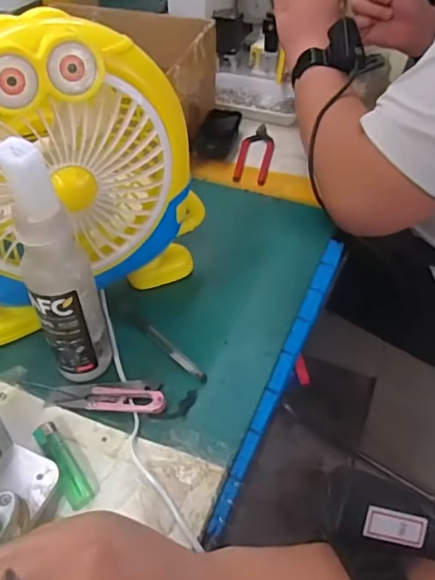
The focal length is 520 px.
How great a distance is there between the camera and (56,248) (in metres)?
0.375

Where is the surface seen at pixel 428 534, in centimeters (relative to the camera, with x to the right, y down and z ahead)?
(10.9, 12.7, 28.2)

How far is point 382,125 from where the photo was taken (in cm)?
53.9

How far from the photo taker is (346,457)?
3.920ft

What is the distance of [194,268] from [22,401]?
0.739ft

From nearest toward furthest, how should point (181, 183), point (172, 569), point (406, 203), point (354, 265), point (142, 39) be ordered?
1. point (172, 569)
2. point (181, 183)
3. point (406, 203)
4. point (142, 39)
5. point (354, 265)

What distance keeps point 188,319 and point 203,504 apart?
0.635 ft

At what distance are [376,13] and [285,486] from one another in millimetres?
902

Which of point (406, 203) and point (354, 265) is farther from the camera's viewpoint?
point (354, 265)

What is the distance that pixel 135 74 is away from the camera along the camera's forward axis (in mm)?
417

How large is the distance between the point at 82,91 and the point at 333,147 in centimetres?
29.9

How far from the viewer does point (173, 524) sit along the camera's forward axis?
0.381 m

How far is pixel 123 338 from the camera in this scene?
1.650ft

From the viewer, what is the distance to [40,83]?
370 mm

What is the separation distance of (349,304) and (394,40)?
416 mm

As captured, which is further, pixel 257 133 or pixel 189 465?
pixel 257 133

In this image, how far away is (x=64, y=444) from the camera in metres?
0.430

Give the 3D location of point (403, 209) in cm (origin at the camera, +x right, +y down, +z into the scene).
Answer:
(19.6, -8.5, 56.1)

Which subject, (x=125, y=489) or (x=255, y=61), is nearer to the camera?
(x=125, y=489)

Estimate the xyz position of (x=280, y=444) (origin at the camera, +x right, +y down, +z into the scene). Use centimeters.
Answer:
(13.7, 34.1, 117.1)

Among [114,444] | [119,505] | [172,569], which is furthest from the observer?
[114,444]

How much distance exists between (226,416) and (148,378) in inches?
3.19

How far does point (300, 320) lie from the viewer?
1.680ft
